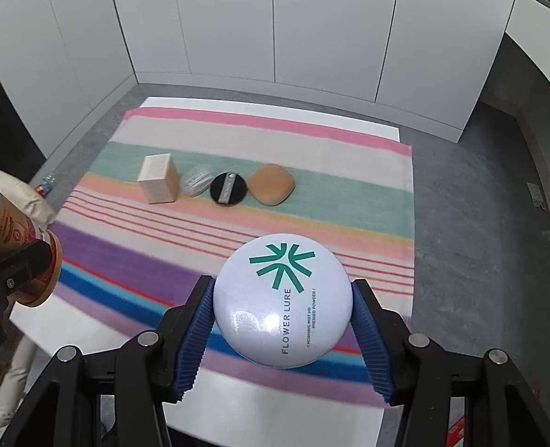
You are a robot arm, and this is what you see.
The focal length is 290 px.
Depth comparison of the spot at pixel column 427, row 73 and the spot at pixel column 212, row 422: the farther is the spot at pixel column 427, row 73.
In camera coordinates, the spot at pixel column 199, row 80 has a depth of 1345 mm.
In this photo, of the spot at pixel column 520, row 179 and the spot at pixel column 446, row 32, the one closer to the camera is the spot at pixel column 446, row 32.
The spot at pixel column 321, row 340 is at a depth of 101 mm.
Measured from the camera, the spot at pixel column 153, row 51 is 1245 mm away.
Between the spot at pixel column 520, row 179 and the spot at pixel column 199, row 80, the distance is 1721 mm.
